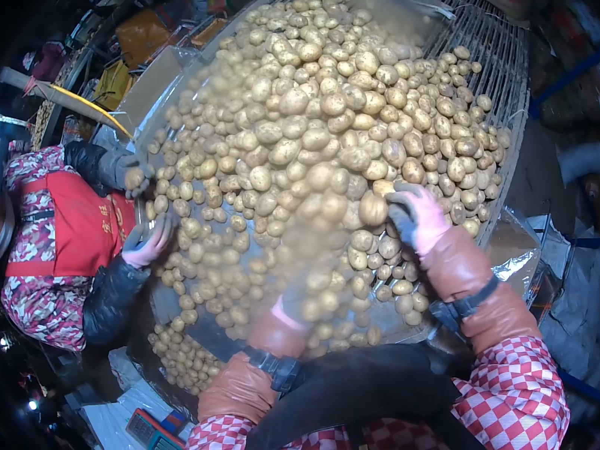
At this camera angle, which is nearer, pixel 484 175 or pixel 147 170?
pixel 484 175

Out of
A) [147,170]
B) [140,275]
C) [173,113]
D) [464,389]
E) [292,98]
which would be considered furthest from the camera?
[173,113]

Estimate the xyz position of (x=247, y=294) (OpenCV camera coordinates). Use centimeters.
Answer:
(-13.4, 17.4, 55.3)

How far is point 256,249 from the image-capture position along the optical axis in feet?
1.837

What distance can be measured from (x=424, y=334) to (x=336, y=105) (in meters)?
0.547

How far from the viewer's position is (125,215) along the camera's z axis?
54.9 cm

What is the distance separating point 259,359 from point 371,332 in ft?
0.930

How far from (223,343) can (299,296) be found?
0.358 metres

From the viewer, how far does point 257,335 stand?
0.530m

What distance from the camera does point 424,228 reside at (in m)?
0.330

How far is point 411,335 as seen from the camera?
46.8cm

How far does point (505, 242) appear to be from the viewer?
1.856 feet

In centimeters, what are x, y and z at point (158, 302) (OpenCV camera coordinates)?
(-45.2, 24.2, 59.6)

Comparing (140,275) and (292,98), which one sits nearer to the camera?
(292,98)

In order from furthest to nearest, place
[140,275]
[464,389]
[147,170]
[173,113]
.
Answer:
[173,113], [147,170], [140,275], [464,389]

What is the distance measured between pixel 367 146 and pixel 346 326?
1.353ft

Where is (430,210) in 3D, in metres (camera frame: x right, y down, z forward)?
(0.212, -0.023, 0.331)

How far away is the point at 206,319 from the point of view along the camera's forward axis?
0.587m

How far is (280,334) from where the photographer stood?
0.389 m

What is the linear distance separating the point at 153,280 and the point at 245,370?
1.438 feet

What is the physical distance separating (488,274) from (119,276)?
70.8 cm

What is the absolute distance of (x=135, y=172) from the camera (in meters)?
0.444

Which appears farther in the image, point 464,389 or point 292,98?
point 292,98
